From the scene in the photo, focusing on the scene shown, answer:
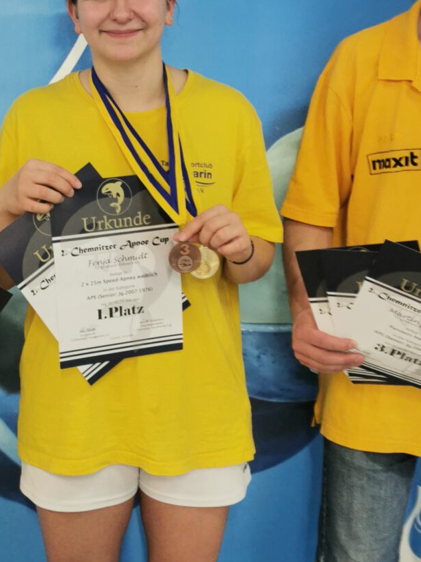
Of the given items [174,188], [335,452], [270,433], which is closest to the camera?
[174,188]

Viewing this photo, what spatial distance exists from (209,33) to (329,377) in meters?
0.86

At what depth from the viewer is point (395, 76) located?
205cm

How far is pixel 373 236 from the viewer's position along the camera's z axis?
82.9 inches

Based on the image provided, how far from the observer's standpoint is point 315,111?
7.04 ft

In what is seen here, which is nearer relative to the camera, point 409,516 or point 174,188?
point 174,188

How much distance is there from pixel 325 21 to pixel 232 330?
2.80ft

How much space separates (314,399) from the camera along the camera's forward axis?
2652 millimetres

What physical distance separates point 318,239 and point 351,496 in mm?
544

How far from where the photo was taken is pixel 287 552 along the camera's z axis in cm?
274

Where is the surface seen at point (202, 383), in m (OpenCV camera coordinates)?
(-0.02, 0.20, 1.99)

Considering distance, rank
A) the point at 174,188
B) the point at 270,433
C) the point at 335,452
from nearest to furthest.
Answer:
1. the point at 174,188
2. the point at 335,452
3. the point at 270,433

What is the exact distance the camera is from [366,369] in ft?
6.90

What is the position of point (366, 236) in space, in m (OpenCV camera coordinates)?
(0.33, -0.09, 2.13)

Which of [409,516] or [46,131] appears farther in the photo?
[409,516]

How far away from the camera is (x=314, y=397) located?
2.64 metres

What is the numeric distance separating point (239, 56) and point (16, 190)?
817mm

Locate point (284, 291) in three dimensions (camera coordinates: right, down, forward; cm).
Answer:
(19, 2, 256)

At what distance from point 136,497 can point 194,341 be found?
46cm

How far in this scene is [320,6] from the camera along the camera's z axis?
7.95ft

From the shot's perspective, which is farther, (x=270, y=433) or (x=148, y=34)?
(x=270, y=433)

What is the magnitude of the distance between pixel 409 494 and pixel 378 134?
901mm

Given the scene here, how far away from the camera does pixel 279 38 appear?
2.43 metres
